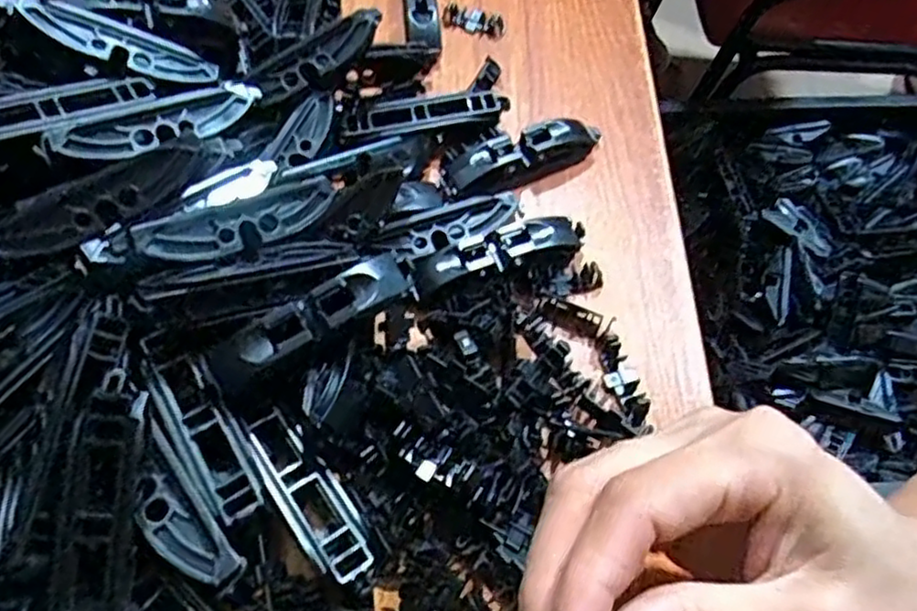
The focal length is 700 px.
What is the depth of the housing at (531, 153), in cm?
32.9
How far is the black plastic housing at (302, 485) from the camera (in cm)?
23.8
